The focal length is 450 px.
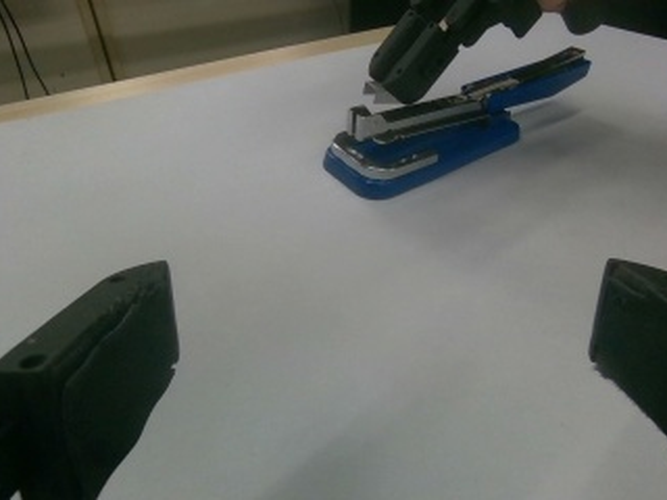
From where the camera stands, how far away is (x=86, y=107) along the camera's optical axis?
1.114 feet

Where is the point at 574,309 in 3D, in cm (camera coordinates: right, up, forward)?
(10.3, -2.5, 19.3)

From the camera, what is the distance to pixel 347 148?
0.848 ft

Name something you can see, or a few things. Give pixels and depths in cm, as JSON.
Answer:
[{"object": "stapler", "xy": [415, 157], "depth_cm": 25.8}, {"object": "chrome magazine", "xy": [426, 111], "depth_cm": 26.9}]

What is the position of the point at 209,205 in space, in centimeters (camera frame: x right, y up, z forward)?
(-6.8, 2.5, 24.6)

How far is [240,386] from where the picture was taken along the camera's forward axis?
162mm

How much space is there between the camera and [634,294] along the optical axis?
0.079m

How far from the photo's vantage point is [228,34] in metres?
1.485

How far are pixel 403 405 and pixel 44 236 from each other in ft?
0.630

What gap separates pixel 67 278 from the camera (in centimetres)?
20.2

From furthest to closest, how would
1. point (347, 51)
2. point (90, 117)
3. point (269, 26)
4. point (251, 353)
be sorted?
point (269, 26), point (347, 51), point (90, 117), point (251, 353)

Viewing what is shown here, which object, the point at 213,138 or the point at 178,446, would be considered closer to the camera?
the point at 178,446

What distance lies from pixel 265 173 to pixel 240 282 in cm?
9.2

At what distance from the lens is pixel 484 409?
15.7 cm

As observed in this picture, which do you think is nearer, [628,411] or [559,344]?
[628,411]

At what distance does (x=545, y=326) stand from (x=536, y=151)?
156 mm

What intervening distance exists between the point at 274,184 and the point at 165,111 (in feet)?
0.438

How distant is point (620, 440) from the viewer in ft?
0.487
